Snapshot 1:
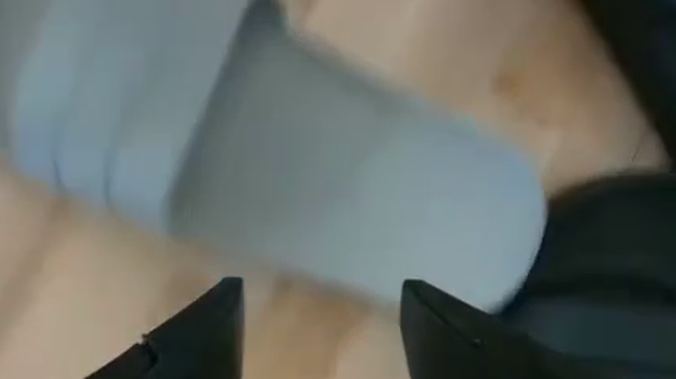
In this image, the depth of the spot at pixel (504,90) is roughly 8.8 inches.
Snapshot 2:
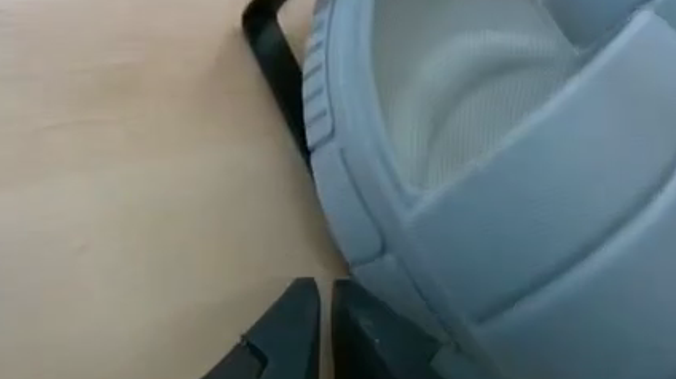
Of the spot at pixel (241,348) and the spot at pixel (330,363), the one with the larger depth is the spot at pixel (330,363).
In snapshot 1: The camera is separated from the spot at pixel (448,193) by 7.9 inches.
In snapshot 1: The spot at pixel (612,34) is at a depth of 8.6 inches.
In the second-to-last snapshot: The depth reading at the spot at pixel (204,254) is 7.8 inches.
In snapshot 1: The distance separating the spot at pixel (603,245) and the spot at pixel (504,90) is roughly 2.8 inches.
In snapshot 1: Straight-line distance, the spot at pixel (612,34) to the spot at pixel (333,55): 4.3 inches.
